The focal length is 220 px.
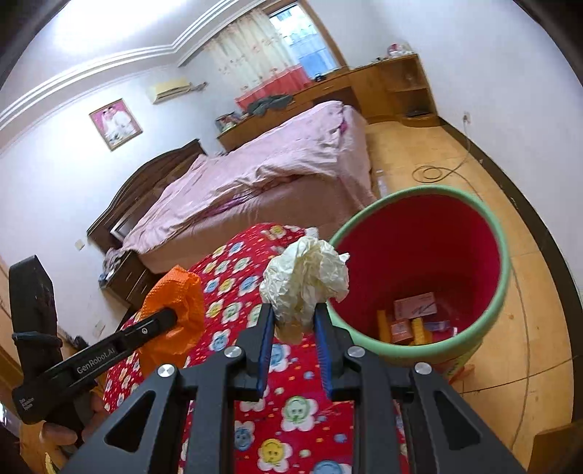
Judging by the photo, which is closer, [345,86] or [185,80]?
[345,86]

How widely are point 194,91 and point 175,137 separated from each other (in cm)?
120.7

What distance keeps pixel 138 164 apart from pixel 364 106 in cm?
294.0

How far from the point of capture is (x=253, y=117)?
115.99 inches

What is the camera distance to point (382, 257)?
0.359 metres

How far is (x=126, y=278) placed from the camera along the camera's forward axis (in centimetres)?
158.2

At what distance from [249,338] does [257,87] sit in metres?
3.830

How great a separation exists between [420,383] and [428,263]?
363 mm

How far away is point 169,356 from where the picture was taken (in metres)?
0.158

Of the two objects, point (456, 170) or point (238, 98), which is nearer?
point (456, 170)

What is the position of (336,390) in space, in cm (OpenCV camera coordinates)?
(1.5, 4.7, 6.6)

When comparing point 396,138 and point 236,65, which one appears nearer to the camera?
point 396,138

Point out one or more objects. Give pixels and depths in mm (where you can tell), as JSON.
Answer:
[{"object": "bin", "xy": [499, 255]}, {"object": "crumpled cream paper ball", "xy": [306, 281], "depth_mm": 117}]

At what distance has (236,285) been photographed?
0.373m

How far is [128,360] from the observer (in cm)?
38.3

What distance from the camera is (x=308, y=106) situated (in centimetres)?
261.2

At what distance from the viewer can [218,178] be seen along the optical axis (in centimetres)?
158.9

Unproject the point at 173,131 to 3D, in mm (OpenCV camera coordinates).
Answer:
(-1706, -1763, 2543)
